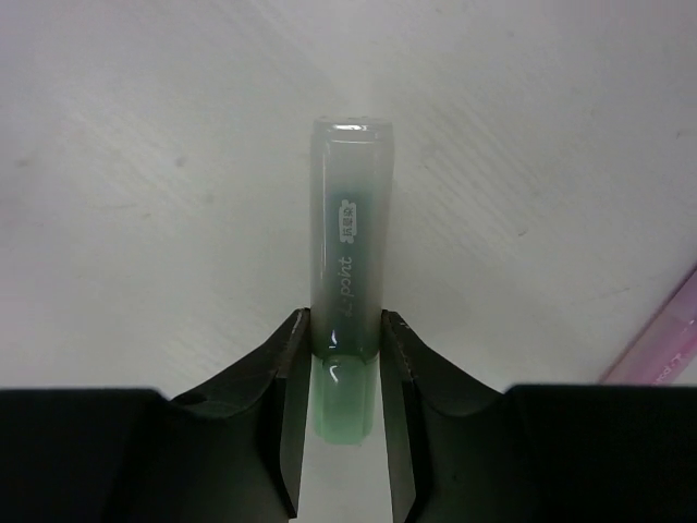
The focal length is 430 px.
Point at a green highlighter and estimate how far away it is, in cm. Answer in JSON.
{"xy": [352, 153], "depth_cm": 11.4}
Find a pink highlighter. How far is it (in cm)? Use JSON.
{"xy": [661, 353], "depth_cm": 18.3}
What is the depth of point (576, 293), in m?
0.183
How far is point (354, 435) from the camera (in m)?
0.151
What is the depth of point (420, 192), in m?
0.164
